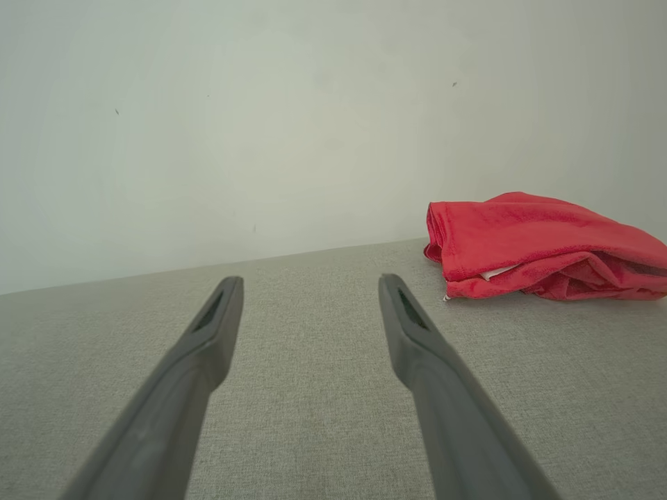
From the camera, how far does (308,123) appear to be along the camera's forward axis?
0.61 meters

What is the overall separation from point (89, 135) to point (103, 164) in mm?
53

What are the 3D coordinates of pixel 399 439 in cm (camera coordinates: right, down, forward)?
(4.4, 12.5, 21.8)

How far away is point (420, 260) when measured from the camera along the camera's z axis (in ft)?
1.46

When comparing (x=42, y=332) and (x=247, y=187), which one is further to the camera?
(x=247, y=187)

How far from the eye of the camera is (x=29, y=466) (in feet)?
0.73

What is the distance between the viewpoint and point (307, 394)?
0.843ft

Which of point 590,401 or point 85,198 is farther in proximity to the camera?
point 85,198

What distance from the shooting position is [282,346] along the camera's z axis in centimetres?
30.9

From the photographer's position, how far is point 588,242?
1.016 ft

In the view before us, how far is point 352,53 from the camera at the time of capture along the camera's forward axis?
575 millimetres

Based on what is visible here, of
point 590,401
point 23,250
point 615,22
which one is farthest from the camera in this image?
point 23,250

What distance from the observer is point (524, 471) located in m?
0.05

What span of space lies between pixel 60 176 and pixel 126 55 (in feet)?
0.85

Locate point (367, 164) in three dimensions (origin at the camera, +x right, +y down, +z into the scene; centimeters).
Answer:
(6.1, -15.4, 63.5)

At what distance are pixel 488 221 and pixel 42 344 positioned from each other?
0.52 m

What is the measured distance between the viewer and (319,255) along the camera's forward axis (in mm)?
495

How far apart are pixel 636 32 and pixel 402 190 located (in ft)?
1.45

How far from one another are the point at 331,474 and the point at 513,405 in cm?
13.5

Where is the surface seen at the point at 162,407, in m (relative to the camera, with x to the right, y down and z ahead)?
(-0.034, 0.031, 0.064)

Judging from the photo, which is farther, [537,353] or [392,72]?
[392,72]

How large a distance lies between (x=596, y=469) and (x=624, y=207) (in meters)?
0.66

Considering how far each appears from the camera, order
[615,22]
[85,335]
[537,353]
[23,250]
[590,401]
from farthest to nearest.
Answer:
[23,250] → [615,22] → [85,335] → [537,353] → [590,401]
